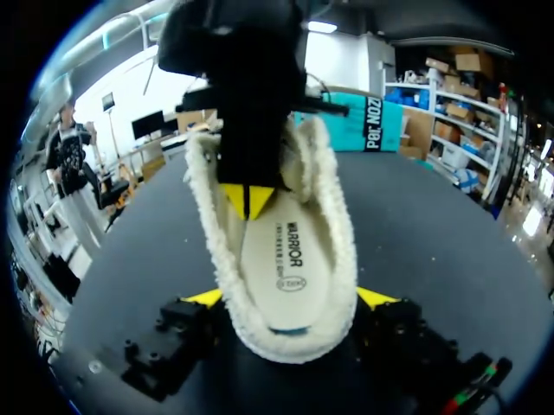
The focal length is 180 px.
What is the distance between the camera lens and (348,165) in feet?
1.072

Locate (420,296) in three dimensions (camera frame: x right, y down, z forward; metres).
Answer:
(0.103, 0.060, 0.106)

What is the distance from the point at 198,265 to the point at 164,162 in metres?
2.993

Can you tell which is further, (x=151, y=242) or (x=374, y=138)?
(x=374, y=138)

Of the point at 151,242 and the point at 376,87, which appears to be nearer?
the point at 151,242

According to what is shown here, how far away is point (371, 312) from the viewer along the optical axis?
0.071 m

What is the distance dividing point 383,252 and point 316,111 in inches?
5.10

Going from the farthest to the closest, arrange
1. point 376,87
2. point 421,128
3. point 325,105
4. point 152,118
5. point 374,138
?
point 376,87 > point 152,118 > point 421,128 > point 374,138 > point 325,105

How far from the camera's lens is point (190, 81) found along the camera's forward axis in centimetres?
201.0

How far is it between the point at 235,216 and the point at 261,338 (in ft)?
0.340

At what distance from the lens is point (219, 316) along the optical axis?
8.2 cm

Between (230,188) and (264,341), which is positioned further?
(230,188)

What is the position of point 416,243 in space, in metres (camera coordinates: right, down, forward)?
(0.132, 0.023, 0.153)

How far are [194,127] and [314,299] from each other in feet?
5.413

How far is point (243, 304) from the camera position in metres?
0.075

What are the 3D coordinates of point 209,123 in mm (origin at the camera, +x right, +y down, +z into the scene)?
(-678, -831, 1262)

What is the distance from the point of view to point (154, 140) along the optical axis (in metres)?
2.025

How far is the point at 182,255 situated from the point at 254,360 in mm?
121

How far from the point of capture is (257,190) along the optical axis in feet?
0.458

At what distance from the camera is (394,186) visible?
10.10 inches

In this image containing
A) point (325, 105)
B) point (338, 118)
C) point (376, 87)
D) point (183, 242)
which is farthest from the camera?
point (376, 87)

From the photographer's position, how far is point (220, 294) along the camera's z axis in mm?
89

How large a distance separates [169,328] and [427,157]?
240.4cm
